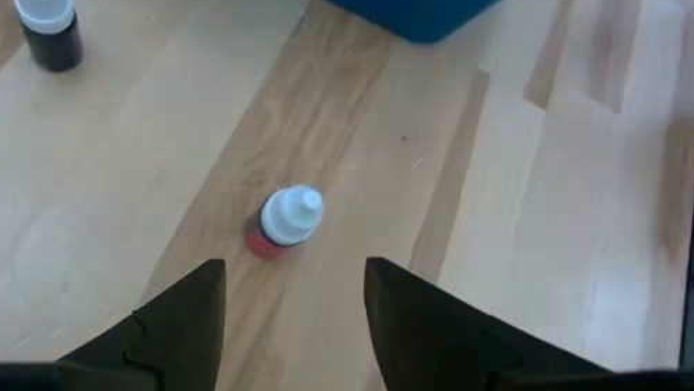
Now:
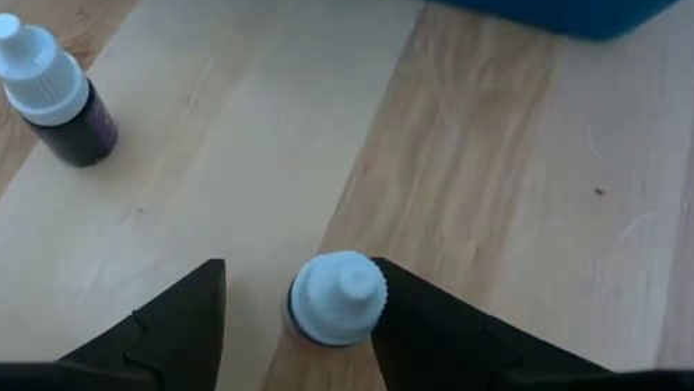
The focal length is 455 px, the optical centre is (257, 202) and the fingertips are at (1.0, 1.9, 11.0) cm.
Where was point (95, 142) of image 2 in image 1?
[70, 53]
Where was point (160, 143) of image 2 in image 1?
[113, 67]
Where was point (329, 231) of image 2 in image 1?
[229, 142]
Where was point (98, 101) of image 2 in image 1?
[77, 24]
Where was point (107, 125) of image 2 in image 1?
[79, 43]
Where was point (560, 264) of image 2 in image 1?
[373, 179]
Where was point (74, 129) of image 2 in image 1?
[56, 41]
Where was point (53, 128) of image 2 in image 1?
[43, 36]
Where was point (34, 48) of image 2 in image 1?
out of view
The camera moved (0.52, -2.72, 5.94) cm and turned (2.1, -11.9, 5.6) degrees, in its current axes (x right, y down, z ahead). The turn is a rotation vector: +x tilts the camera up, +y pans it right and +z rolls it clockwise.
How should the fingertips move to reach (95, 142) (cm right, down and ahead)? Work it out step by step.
In image 1: (70, 53)
Lens distortion: small
Corrected for the turn = (70, 53) rotated by (-2.1, 11.9, -5.6) degrees = (163, 93)
Parallax in x = 163 - 95 = 68 px
Pixels from centre = 163 - 257 = -94 px
Depth = (focal length · move right - pixels from centre · move ahead) / parallax = (455 · 0.52 - (-94) · 5.94) / 68 = (236.6 - (-558.36)) / 68 = 794.96 / 68 = 11.7 cm
Right of the camera = (x - centre x) · depth / focal length = (95 - 257) · 11.7 / 455 = -4.2 cm
Down from the camera = (y - centre y) · depth / focal length = (142 - 202) · 11.7 / 455 = -1.5 cm
From the fingertips = (right, down, depth) - fingertips = (-4.2, -1.5, 11.7) - (1.0, 1.9, 11.0) = (-5.2, -3.4, 0.7) cm
Between the fingers? no
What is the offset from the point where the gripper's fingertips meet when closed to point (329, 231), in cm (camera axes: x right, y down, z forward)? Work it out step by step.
In image 1: (229, 142)
Lens distortion: small
Corrected for the turn = (229, 142) rotated by (-2.1, 11.9, -5.6) degrees = (319, 157)
Parallax in y = 157 - 231 = -74 px
Pixels from centre = 157 - 202 = -45 px
Depth = (focal length · move down - pixels from centre · move ahead) / parallax = (455 · (-2.72) - (-45) · 5.94) / (-74) = (-1237.6 - (-267.3)) / (-74) = -970.3 / (-74) = 13.1 cm
Right of the camera = (x - centre x) · depth / focal length = (329 - 257) · 13.1 / 455 = 2.1 cm
Down from the camera = (y - centre y) · depth / focal length = (231 - 202) · 13.1 / 455 = 0.8 cm
From the fingertips = (right, down, depth) - fingertips = (2.1, 0.8, 13.1) - (1.0, 1.9, 11.0) = (1.1, -1.1, 2.1) cm
Between the fingers? no
